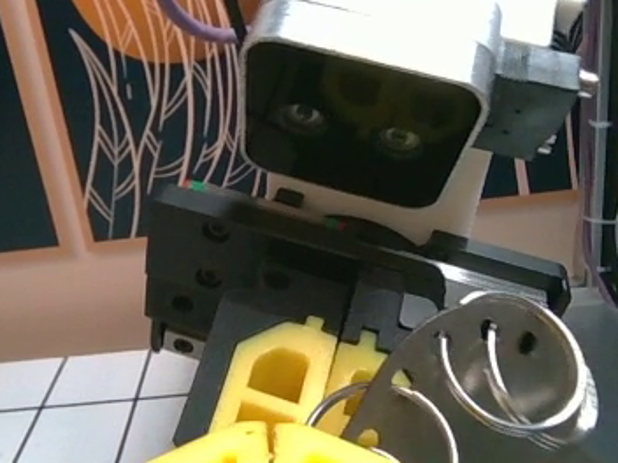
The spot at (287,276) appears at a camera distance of 15.7cm.
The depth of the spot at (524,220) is 80.7cm.
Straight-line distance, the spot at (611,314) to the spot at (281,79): 71.6cm.
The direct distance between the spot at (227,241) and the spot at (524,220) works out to 69.6cm.
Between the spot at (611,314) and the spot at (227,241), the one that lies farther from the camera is the spot at (611,314).
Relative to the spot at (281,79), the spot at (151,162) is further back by 64.5cm.
